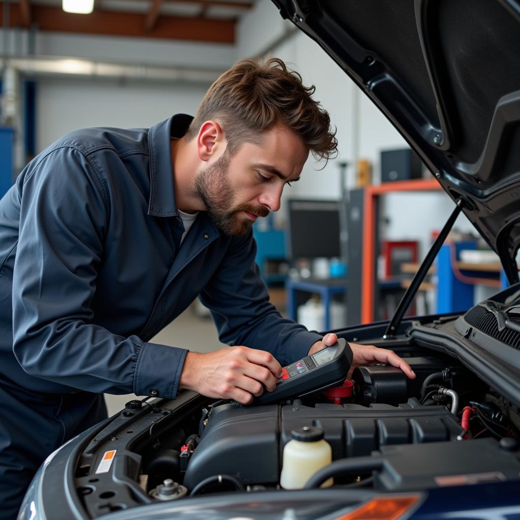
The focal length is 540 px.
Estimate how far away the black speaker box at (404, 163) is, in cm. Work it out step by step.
Edges: (379, 165), (422, 165)
Real span ≈ 30.9 cm
Span in the image = 422 - 379 = 43 px
Distance from the camera = focal length × real span / span in the image = 540 × 30.9 / 43 = 388.0 cm
